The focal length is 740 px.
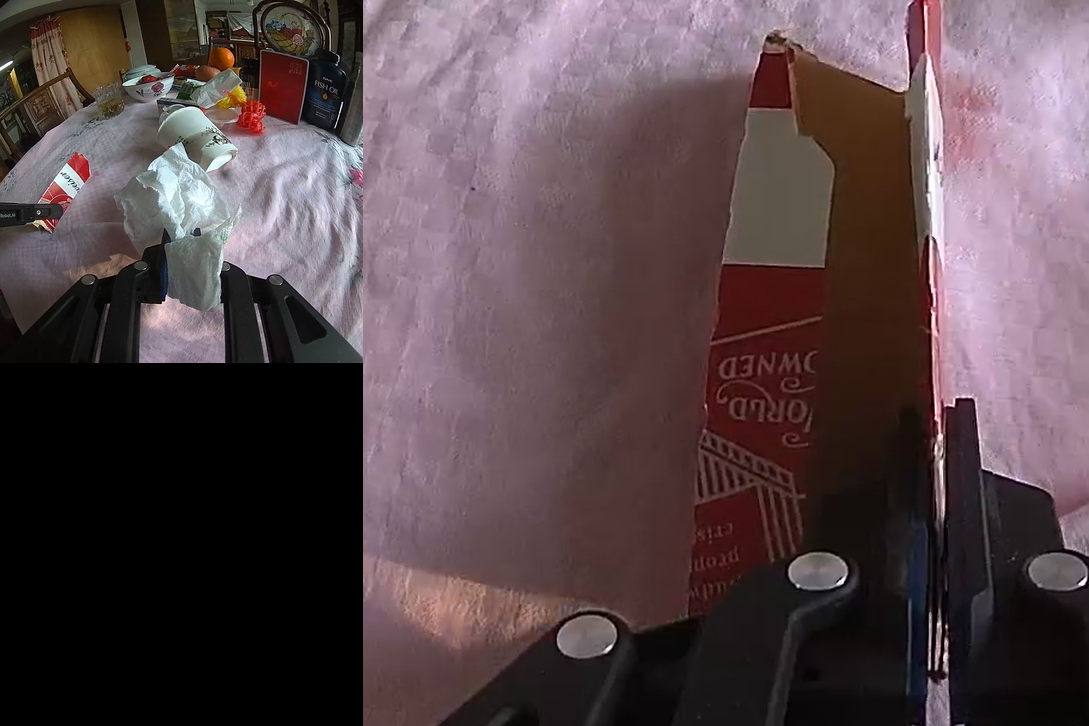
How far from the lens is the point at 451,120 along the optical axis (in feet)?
0.485

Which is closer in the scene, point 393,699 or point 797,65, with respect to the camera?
point 393,699

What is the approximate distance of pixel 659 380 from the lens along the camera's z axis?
0.445 ft

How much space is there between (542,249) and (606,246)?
0.043ft

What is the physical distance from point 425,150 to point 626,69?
0.157 ft

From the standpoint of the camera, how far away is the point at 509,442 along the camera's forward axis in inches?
5.22

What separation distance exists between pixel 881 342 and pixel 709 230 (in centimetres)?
4.5

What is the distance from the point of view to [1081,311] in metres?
0.139

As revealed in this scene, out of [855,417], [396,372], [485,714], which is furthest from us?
[396,372]

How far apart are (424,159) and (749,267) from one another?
0.076 metres

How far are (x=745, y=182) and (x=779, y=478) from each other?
0.055 metres

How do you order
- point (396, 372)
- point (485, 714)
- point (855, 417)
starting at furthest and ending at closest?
point (396, 372)
point (855, 417)
point (485, 714)

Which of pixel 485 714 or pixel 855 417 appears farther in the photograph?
pixel 855 417

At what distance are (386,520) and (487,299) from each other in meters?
0.047

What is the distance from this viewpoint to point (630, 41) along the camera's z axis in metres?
0.153

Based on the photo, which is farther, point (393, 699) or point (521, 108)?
point (521, 108)

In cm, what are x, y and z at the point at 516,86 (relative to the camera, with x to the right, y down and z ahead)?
(-4.9, -5.7, 15.0)

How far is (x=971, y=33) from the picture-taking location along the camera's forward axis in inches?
6.13

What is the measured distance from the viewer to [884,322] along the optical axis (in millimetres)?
117

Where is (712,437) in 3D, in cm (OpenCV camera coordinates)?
(-0.3, 1.2, 12.2)

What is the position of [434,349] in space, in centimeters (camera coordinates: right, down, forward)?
(-5.7, -0.1, 13.6)

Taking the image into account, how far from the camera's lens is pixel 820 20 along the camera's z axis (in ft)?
0.511

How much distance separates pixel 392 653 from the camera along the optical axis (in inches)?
4.79
